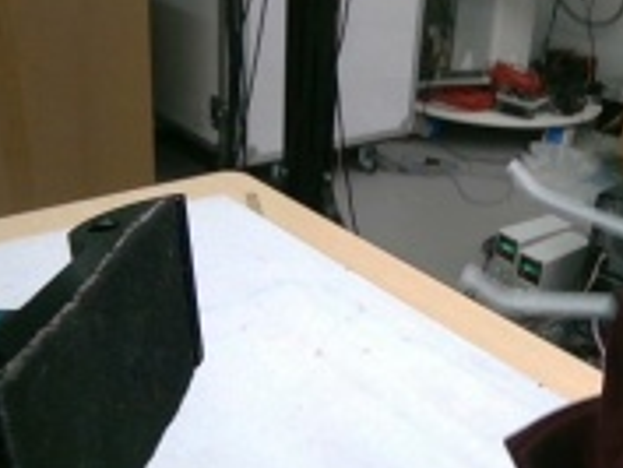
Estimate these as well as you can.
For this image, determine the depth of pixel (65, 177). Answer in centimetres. From the lens, pixel (65, 177) is about 211.2 centimetres away.
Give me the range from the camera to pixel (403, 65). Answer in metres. Pixel (403, 65) sits 2.753 metres from the camera.
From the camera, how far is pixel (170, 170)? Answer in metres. From the viewpoint of this photo, pixel (170, 170) is 2.542 metres away.
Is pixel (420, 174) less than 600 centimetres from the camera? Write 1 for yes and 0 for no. 1
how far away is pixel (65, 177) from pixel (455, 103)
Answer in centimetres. As the crow flies, pixel (455, 103) to pixel (65, 177) is 159.3 centimetres.
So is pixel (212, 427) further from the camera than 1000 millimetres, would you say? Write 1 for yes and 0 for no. 0
